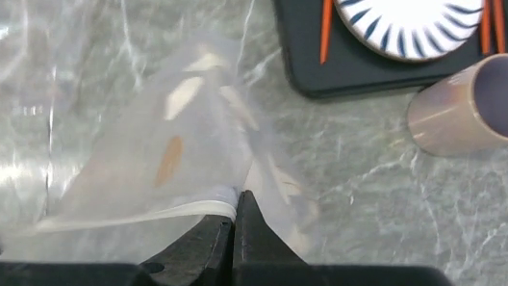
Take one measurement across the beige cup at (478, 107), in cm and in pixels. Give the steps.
True span ≈ 8.1 cm
Opposite edges: (462, 71), (496, 147)
Apparent span = √((496 − 462)² + (147 − 71)²) = 83 px
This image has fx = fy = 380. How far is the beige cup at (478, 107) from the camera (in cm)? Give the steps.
Depth = focal length × true span / apparent span = 380 × 8.1 / 83 = 37.1 cm
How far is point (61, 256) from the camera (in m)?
0.384
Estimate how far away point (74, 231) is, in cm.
39.2
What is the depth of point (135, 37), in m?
0.434
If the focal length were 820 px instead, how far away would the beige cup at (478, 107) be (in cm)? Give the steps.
Depth = focal length × true span / apparent span = 820 × 8.1 / 83 = 80.0 cm
